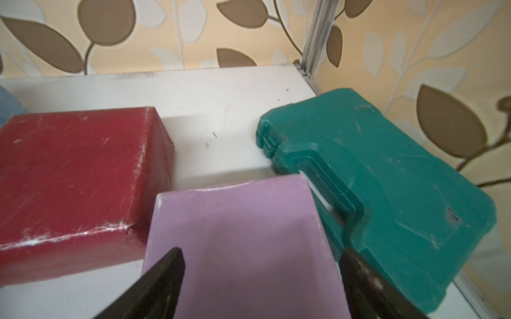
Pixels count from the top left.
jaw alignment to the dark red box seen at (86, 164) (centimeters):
16 left and 1 up
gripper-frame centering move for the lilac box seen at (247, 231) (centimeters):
1 left and 2 down
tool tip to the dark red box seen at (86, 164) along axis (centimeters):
8
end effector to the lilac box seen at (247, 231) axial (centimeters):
4
